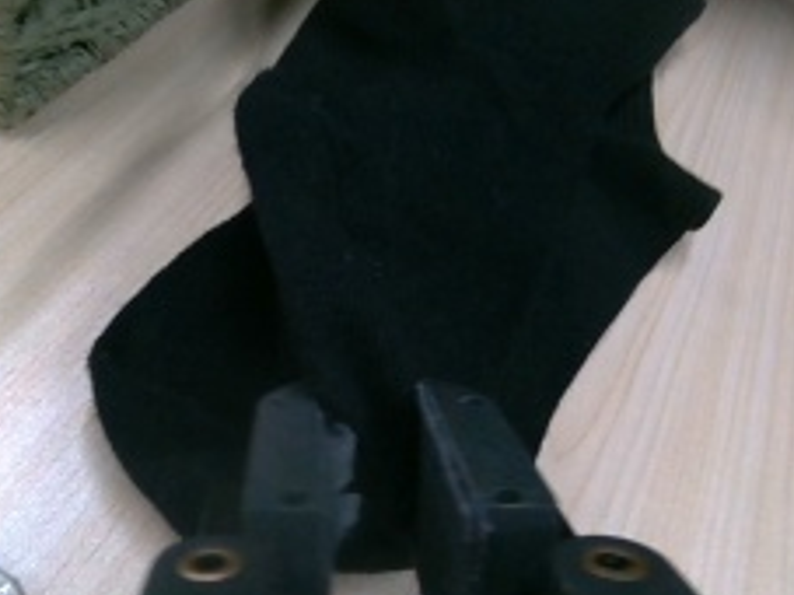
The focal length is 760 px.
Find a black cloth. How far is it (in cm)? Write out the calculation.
Pixel: (473, 197)
Opposite edges: (239, 107), (580, 363)
Size in pixels = √((580 − 239)² + (363 − 107)²) = 426 px
Physical size ≈ 9.6 cm
Depth = focal length × physical size ÷ size in pixels = 760 × 9.6 ÷ 426 = 17.1 cm
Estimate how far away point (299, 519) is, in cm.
7.5
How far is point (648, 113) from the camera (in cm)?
23.4
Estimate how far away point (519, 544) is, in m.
0.07
